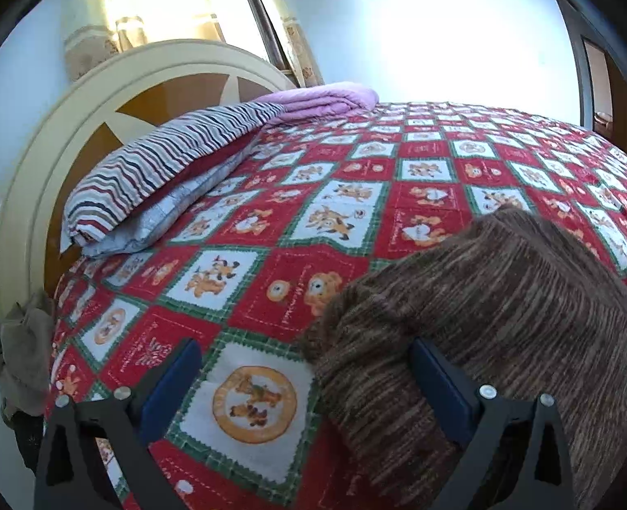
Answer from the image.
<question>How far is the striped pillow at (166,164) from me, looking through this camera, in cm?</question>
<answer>33.6 cm or so.</answer>
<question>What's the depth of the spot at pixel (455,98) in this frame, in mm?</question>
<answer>1430 mm from the camera.</answer>
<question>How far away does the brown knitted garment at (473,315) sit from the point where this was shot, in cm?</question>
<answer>Somewhere near 9.7 cm.</answer>
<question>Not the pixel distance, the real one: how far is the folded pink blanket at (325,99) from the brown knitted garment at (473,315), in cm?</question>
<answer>They're about 94.8 cm apart.</answer>
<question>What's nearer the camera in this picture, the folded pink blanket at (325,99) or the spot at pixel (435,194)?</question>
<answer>Looks like the spot at pixel (435,194).</answer>
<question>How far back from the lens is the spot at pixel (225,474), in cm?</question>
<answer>Close to 8.7 cm.</answer>
